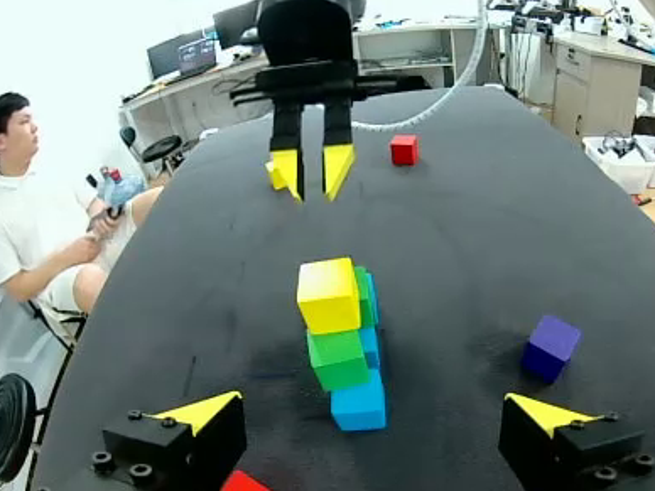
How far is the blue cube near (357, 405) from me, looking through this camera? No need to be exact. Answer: 8 inches
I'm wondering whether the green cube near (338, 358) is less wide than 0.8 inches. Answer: no
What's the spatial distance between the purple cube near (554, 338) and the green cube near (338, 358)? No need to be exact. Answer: 6 inches
